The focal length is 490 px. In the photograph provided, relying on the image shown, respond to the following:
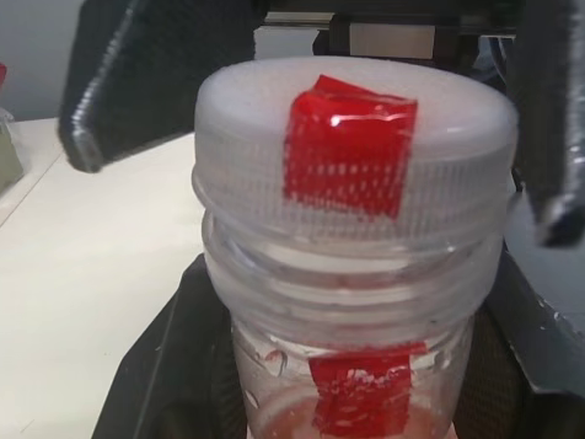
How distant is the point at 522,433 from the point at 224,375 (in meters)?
0.04

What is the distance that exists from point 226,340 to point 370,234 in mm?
25

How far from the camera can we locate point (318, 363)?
0.06 m

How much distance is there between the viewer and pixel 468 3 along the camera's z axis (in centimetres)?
9.0

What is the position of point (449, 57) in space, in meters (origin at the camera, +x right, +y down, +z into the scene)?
(0.032, -0.033, 0.099)

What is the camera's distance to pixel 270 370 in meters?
0.06

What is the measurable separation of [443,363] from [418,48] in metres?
0.07

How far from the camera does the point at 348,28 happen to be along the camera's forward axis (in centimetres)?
10.0

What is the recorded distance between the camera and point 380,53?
106 millimetres

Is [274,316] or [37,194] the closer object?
[274,316]

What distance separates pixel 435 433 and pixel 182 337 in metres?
0.04

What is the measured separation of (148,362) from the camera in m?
0.06

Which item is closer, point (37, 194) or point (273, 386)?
point (273, 386)

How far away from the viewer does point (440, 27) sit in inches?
3.76

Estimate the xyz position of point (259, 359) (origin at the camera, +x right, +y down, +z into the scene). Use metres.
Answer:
(-0.004, 0.017, 0.061)

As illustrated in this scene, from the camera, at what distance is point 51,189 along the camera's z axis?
47.5 cm

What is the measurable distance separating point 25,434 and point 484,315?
0.27m

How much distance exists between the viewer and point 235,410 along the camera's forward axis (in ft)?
0.21

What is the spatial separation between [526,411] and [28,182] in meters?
0.53

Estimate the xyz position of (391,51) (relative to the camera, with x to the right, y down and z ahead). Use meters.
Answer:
(0.021, -0.036, 0.104)

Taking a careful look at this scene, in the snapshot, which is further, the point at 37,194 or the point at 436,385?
the point at 37,194
